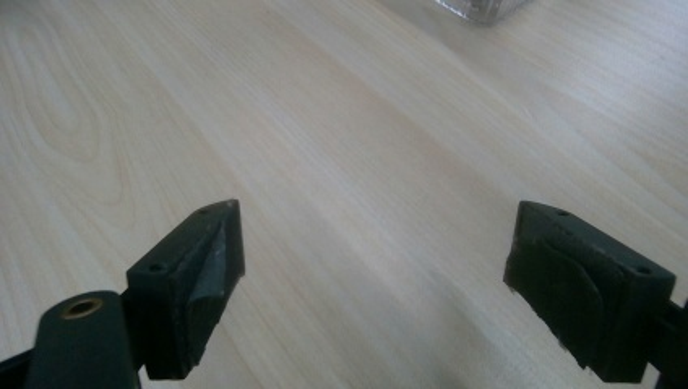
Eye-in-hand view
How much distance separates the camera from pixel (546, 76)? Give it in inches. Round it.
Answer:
around 7 inches
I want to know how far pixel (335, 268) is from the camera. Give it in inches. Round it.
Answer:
around 5 inches
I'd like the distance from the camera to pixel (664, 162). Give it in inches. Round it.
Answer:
around 6 inches
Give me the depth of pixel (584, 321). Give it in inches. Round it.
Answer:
around 3 inches
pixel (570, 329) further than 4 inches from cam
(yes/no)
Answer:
no
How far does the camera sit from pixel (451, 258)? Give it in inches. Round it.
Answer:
around 5 inches
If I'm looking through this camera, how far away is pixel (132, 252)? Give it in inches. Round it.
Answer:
around 6 inches
